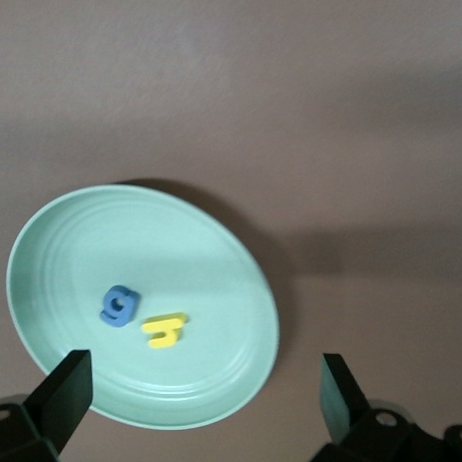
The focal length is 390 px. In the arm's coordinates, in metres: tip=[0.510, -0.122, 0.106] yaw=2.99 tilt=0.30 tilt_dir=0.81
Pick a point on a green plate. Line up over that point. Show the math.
Green plate: at (95, 239)
Going straight down, the gripper lands at: (242, 269)
Gap right in the image ~ -0.107 m
Gap up in the image ~ 0.015 m
Image right, in the arm's axes = (cos(yaw), sin(yaw)) = (cos(2.99), sin(2.99)) = (-0.989, 0.151)
Image up, in the arm's axes = (-sin(yaw), cos(yaw)) = (-0.151, -0.989)
Move = gap right * image right + gap up * image up = -0.107 * (-0.989, 0.151) + 0.015 * (-0.151, -0.989) = (0.104, -0.031) m
Target = tip + move = (0.510, -0.122) + (0.104, -0.031) = (0.614, -0.153) m
Length of the move = sqrt(0.104**2 + (-0.031)**2) = 0.109 m
Lined up already (within 0.02 m)? 0.109 >= 0.02, so no
